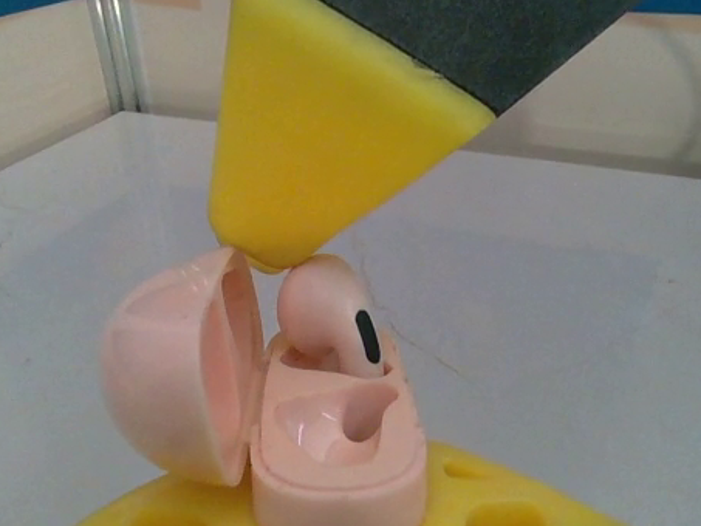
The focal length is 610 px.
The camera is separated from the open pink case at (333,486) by 0.063 m.
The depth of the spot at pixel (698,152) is 0.584 m.
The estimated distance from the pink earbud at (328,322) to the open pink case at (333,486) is 0.028 m.
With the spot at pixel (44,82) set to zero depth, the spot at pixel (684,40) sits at -0.110 m.
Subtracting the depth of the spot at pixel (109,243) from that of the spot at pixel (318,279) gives -0.371 m.
